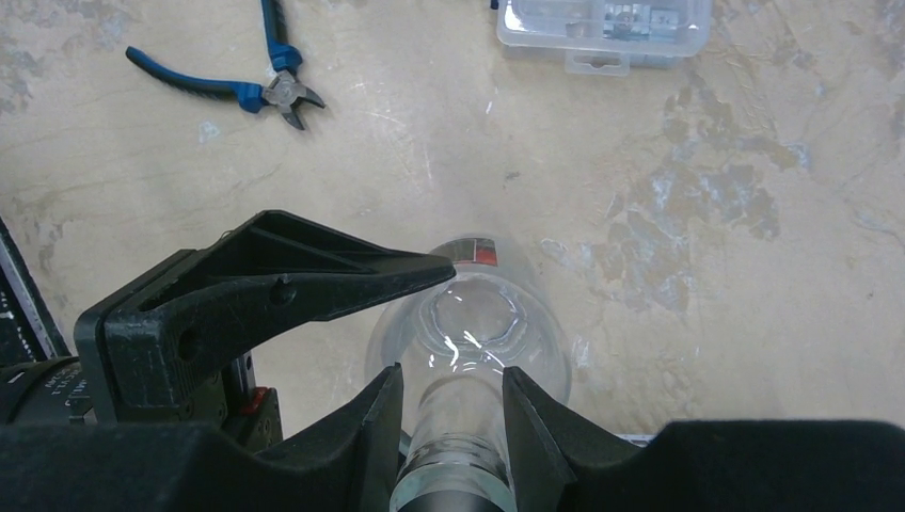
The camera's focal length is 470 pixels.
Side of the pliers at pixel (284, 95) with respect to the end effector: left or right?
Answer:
Easy: left.
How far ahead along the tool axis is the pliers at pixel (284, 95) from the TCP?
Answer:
Close to 24.3 centimeters.
